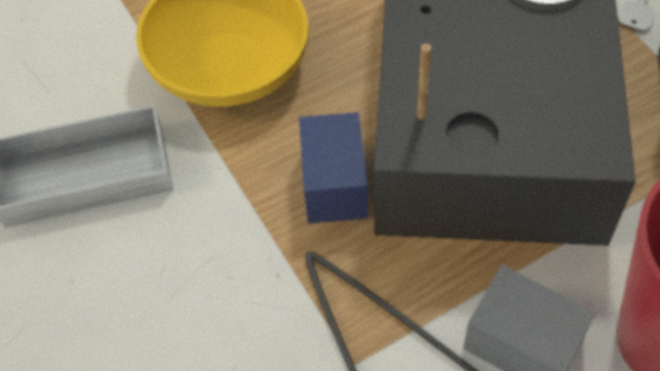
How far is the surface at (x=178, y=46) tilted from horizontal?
27 degrees
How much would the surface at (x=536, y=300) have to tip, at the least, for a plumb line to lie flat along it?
90 degrees
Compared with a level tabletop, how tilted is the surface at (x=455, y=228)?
90 degrees
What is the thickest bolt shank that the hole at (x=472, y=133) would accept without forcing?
0.027 m
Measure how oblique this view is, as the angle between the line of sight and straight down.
33 degrees
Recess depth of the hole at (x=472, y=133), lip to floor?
0.006 m
